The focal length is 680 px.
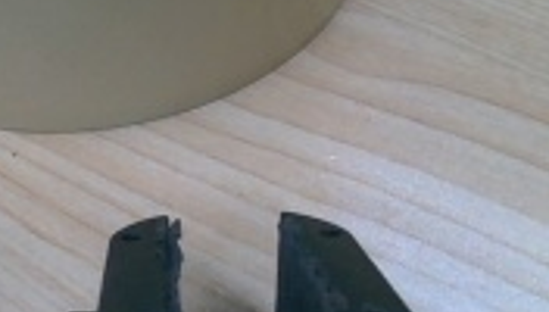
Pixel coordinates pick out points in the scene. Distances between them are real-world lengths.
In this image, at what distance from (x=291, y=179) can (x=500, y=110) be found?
4.6 cm

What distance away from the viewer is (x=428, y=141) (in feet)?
0.460

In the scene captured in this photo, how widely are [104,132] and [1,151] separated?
0.021 m

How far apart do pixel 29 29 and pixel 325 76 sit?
0.209 ft

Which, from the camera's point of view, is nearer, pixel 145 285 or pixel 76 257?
pixel 145 285

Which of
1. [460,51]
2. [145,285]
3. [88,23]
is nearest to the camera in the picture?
[145,285]

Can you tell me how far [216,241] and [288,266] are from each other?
0.036m

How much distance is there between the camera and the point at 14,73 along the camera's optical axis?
12.2 centimetres

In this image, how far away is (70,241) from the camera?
121 millimetres

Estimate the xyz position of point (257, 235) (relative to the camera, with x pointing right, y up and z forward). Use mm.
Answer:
(-3, -15, 125)

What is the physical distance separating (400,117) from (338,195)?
0.078 feet

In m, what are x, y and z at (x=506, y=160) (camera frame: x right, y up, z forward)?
(0.044, -0.001, 0.138)

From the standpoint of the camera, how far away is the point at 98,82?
12.7 cm

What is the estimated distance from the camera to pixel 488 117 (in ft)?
0.476

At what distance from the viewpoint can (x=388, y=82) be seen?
0.150 metres

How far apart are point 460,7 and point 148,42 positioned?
0.077 meters

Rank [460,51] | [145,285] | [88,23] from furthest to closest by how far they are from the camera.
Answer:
1. [460,51]
2. [88,23]
3. [145,285]

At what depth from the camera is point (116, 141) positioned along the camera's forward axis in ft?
0.446

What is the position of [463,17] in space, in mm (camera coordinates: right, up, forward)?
(41, 30, 163)

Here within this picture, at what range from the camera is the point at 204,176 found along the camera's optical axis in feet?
0.433

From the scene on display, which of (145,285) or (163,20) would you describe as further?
(163,20)

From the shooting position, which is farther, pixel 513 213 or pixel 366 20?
pixel 366 20

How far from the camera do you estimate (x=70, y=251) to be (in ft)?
0.393
